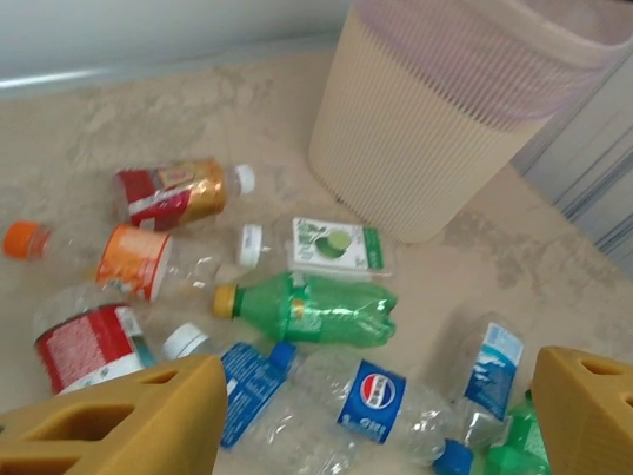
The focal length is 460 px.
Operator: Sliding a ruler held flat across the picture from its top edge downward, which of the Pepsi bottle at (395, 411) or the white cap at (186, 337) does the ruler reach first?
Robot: The white cap
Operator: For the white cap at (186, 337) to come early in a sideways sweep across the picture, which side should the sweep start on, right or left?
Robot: Left
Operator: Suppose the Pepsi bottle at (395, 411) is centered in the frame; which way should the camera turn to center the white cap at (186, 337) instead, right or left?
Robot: Left
